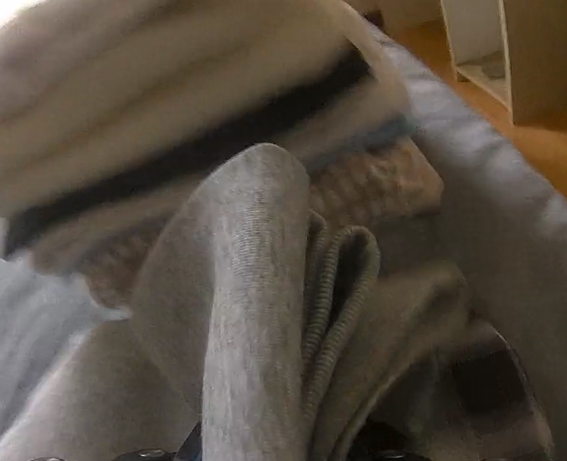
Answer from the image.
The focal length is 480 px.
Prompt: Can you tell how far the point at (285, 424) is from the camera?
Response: 86 mm

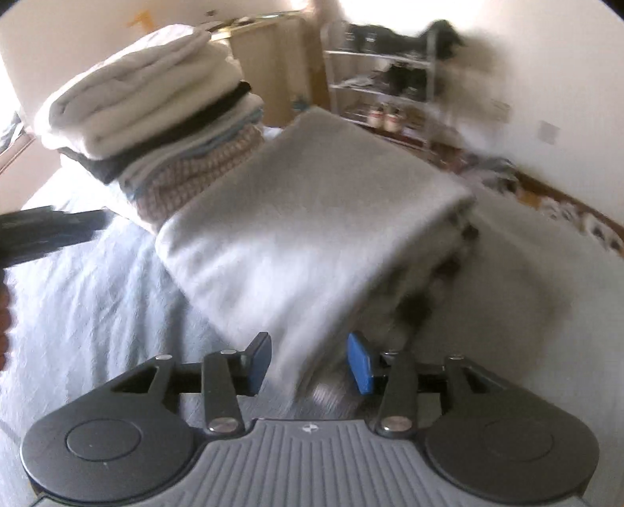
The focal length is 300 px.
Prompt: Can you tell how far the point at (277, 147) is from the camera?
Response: 249 mm

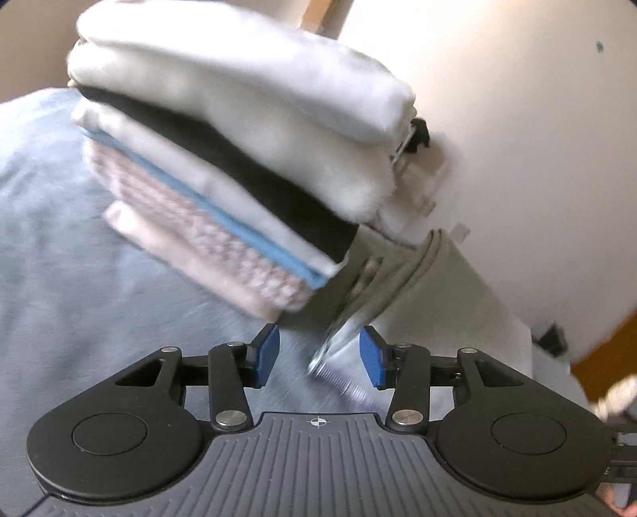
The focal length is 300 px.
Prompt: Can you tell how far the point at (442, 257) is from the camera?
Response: 349 mm

